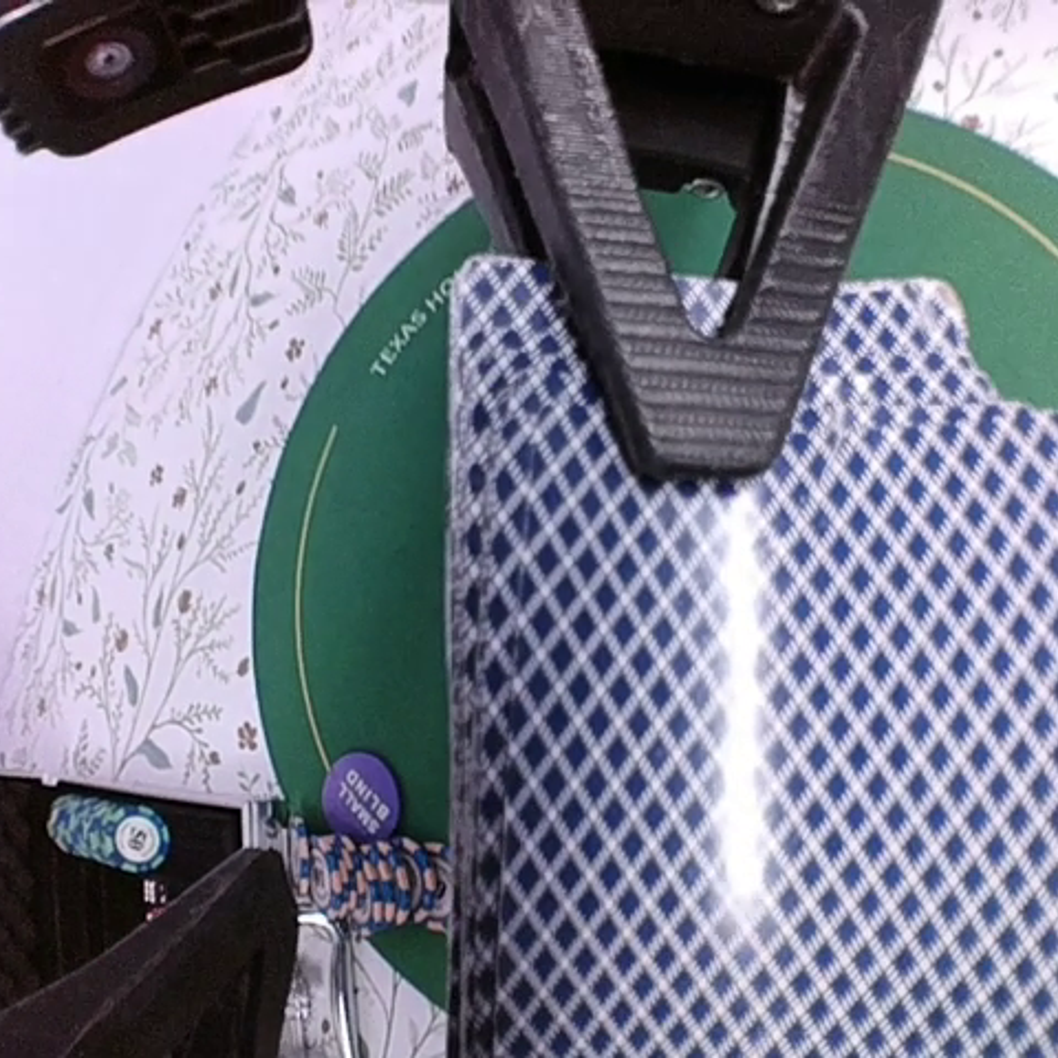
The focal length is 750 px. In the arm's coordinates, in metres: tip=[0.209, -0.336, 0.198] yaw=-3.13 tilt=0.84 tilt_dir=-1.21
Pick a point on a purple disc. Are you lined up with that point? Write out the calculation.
Purple disc: pixel (362, 805)
Spot straight below the gripper: (601, 900)
Offset right in the picture ≈ -0.191 m
Offset up in the picture ≈ -0.001 m
Picture right, in the arm's axes = (cos(yaw), sin(yaw)) = (cos(-3.13), sin(-3.13)) = (-1.000, -0.012)
Picture up, in the arm's axes = (-sin(yaw), cos(yaw)) = (0.012, -1.000)
Move = offset right · picture right + offset up · picture up = -0.191 · (-1.000, -0.012) + (-0.001) · (0.012, -1.000) = (0.191, 0.003) m
New position = tip + move = (0.209, -0.336) + (0.191, 0.003) = (0.400, -0.333) m
Distance to move = √(0.191² + 0.003²) = 0.191 m
Lined up (within 0.02 m)? 0.191 ≥ 0.02, so no
